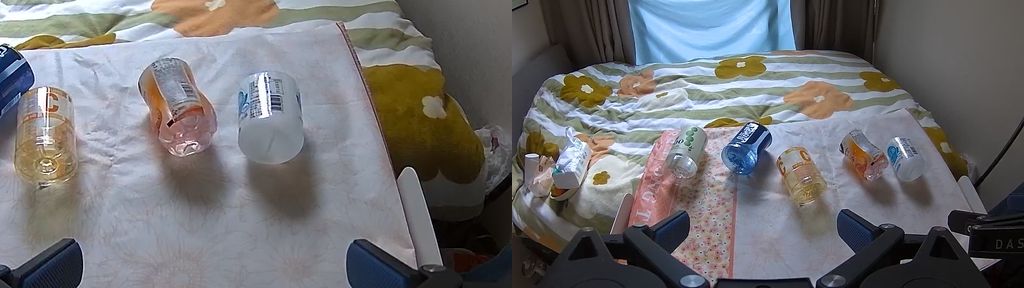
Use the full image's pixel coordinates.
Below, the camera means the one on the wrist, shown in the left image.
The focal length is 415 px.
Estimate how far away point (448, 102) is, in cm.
61.4
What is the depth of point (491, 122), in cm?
77.7
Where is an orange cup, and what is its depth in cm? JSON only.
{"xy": [178, 106], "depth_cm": 36.0}
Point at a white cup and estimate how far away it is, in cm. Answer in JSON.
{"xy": [271, 126], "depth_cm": 35.6}
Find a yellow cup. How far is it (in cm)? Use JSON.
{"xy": [46, 142], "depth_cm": 33.8}
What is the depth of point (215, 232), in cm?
34.3
